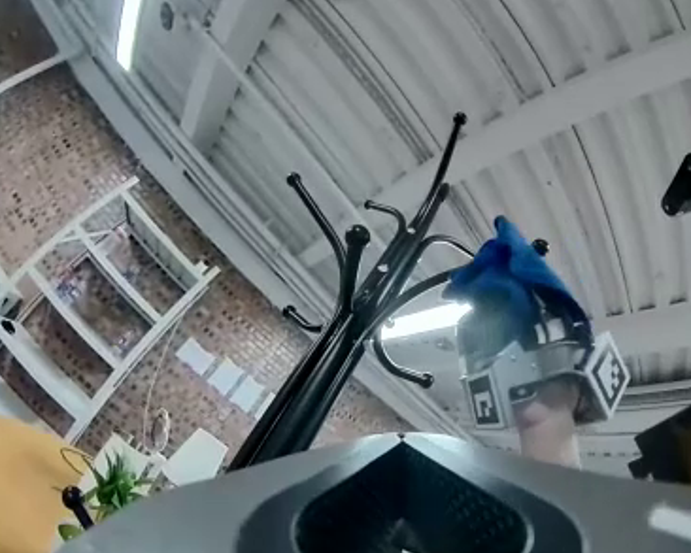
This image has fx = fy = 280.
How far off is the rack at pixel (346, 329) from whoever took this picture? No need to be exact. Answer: 31 centimetres
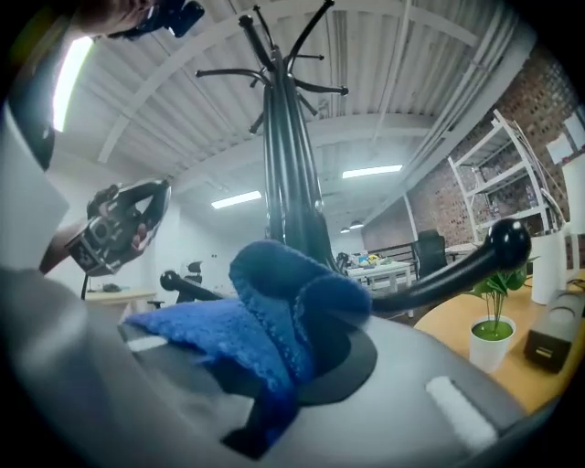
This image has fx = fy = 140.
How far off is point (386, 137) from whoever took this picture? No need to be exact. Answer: 204 centimetres
